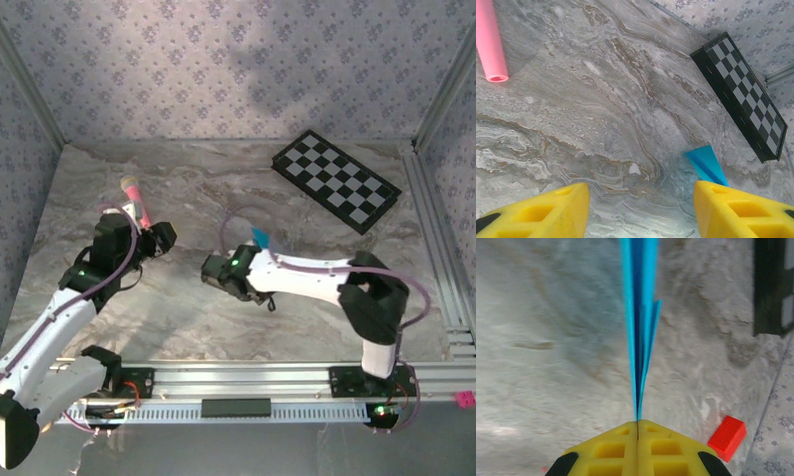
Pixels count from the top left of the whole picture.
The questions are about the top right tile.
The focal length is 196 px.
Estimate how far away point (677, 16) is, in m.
0.542
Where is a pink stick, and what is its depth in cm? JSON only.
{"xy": [491, 40], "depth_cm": 22.5}
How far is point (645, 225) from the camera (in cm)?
28.5
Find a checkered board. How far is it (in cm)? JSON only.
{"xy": [744, 94], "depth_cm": 51.7}
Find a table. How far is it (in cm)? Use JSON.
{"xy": [601, 99], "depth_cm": 31.4}
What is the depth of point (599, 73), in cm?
32.9
